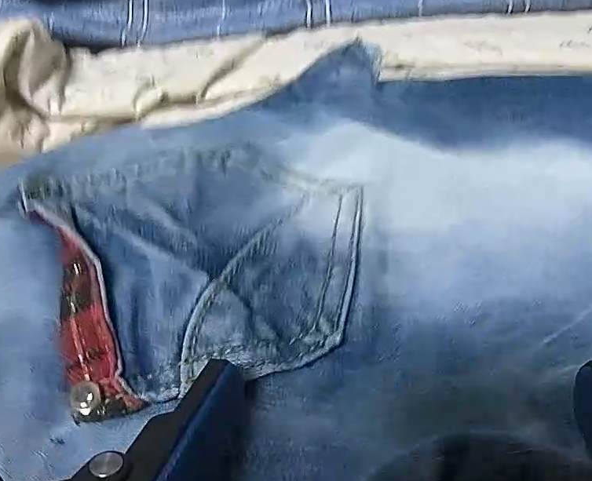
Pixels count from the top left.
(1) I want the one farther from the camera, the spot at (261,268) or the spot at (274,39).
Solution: spot at (274,39)
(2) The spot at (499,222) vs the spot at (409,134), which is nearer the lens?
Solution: spot at (499,222)
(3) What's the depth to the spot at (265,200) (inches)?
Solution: 6.9
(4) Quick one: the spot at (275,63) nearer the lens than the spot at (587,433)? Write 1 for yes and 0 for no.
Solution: 0
